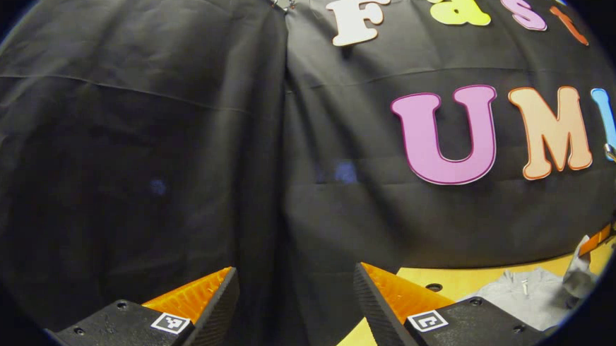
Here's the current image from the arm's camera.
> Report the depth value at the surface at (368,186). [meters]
Approximately 0.700 meters.
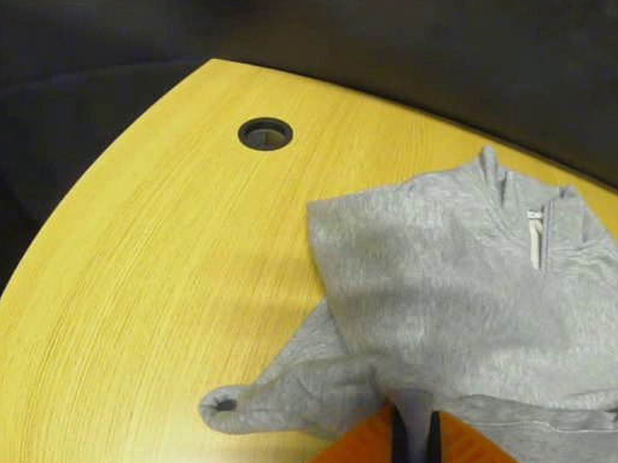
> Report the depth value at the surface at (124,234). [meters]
Approximately 0.280 meters.
